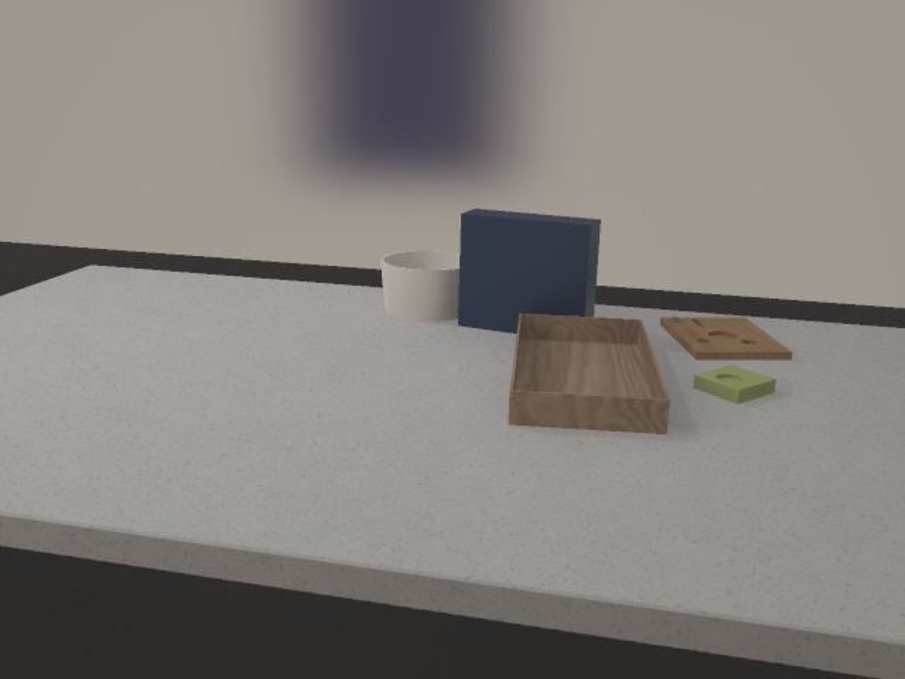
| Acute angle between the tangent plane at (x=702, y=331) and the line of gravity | 90° |
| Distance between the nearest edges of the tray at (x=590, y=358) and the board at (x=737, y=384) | 44 millimetres |
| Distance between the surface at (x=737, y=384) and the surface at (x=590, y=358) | 180 millimetres |
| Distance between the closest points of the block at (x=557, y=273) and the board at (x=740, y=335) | 100 millimetres |
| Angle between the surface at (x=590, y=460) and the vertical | 90° |
